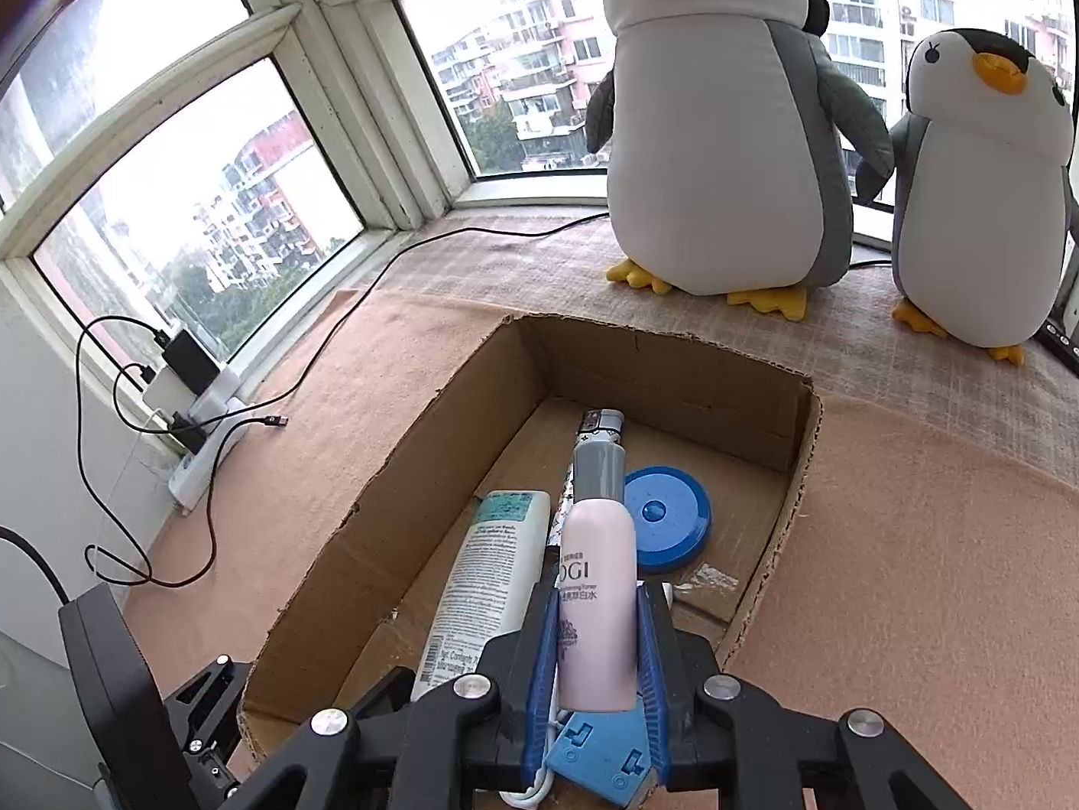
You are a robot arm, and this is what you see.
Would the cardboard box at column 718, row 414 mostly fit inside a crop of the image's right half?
yes
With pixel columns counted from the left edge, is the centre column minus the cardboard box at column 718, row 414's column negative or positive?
negative
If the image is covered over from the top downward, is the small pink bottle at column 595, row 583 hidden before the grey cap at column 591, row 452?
no
